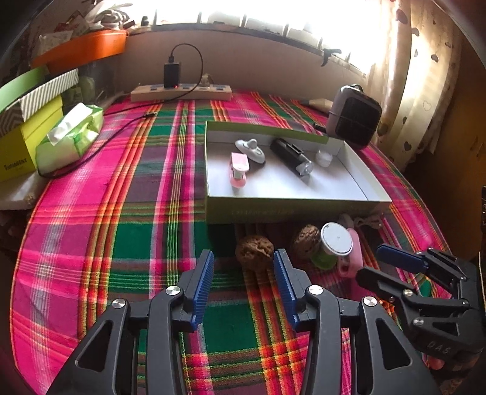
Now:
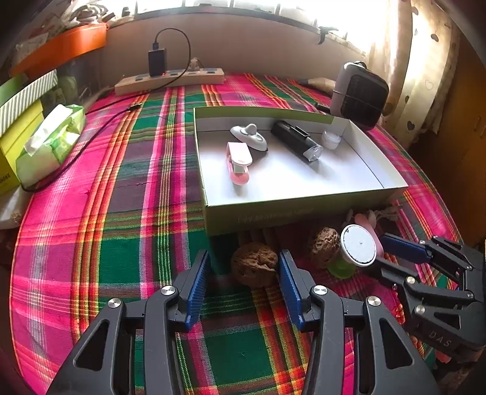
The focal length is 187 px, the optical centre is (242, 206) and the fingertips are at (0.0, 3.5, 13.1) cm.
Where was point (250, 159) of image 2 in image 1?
[247, 166]
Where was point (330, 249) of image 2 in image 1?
[310, 241]
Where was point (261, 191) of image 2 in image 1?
[255, 194]
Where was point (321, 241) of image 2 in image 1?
[303, 234]
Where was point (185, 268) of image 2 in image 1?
[190, 252]
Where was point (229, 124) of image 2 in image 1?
[234, 137]
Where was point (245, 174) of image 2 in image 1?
[243, 179]
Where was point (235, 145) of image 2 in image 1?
[237, 155]
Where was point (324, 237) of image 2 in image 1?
[306, 231]
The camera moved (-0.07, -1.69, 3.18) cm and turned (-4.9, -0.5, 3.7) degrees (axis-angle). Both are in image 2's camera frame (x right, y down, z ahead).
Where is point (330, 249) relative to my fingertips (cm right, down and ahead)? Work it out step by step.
Match in image 1: (310, 241)
Lens distortion: significant, but it mostly cancels in the depth
Corrected for the turn = (310, 241) rotated by (4.9, 0.5, -3.7) degrees = (313, 220)
Shift in y = 220 - 249 = -29 px
Pixels from centre = 220 - 206 = 14 px
Depth = (focal length · move down - pixels from centre · move ahead) / shift = (187 · (-1.69) - 14 · 3.18) / (-29) = (-316.03 - 44.52) / (-29) = -360.55 / (-29) = 12.4 cm
Right of the camera ≈ 6.4 cm
Down from the camera ≈ 3.2 cm
Offset = (right, down, depth) - fingertips = (6.4, 3.2, 12.4) - (0.0, 3.5, 13.1) = (6.4, -0.3, -0.7) cm
If I closed now, would that point be between the fingertips? no
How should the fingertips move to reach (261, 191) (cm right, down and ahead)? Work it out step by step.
Match in image 1: (255, 194)
Lens distortion: small
Corrected for the turn = (255, 194) rotated by (4.9, 0.5, -3.7) degrees = (255, 177)
Shift in y = 177 - 191 = -14 px
Pixels from centre = 177 - 206 = -29 px
Depth = (focal length · move down - pixels from centre · move ahead) / shift = (187 · (-1.69) - (-29) · 3.18) / (-14) = (-316.03 - (-92.22)) / (-14) = -223.81 / (-14) = 16.0 cm
Right of the camera = (x - centre x) · depth / focal length = (261 - 242) · 16.0 / 187 = 1.6 cm
Down from the camera = (y - centre y) · depth / focal length = (191 - 206) · 16.0 / 187 = -1.3 cm
Offset = (right, down, depth) - fingertips = (1.6, -1.3, 16.0) - (0.0, 3.5, 13.1) = (1.6, -4.8, 2.9) cm
If I closed now, would that point be between the fingertips? no
